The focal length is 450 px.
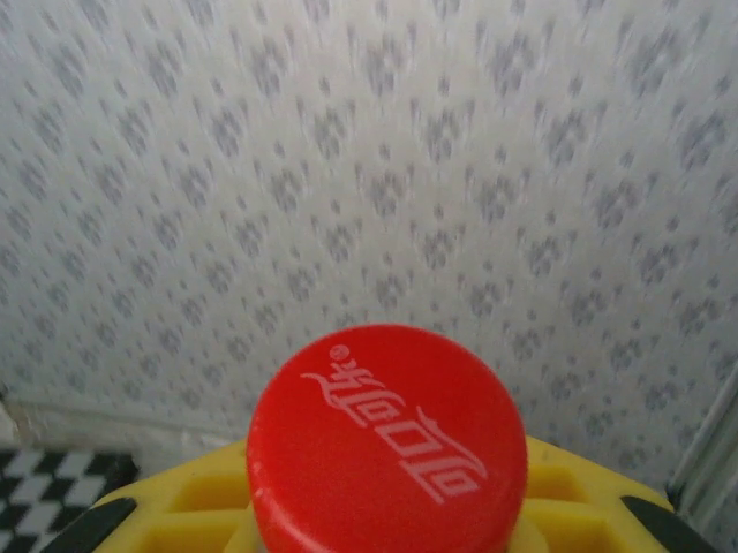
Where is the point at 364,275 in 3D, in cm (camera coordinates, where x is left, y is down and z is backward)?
(0.7, -0.1, -55.6)

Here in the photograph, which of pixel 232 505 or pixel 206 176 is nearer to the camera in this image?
pixel 232 505

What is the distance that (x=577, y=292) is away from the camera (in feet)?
1.670

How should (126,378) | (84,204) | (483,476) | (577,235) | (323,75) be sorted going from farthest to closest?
(126,378), (84,204), (577,235), (323,75), (483,476)

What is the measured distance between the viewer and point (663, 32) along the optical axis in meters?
0.363

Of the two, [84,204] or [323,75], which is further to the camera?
[84,204]

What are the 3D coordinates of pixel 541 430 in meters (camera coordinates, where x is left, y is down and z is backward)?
(-0.245, 0.220, -0.642)

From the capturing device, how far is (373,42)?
0.409 m

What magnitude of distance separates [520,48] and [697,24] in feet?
0.439

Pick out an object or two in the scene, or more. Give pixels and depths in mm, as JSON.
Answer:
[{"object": "red cap", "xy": [388, 437], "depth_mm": 59}]

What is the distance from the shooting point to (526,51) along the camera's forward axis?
38.9 centimetres

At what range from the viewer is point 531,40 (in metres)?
0.384

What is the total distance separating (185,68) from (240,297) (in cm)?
29.1

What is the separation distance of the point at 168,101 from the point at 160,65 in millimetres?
37

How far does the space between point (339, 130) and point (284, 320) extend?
28.1 cm

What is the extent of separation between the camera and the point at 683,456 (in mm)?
616

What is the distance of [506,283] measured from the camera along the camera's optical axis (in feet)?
1.713

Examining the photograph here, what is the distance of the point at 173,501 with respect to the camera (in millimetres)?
67
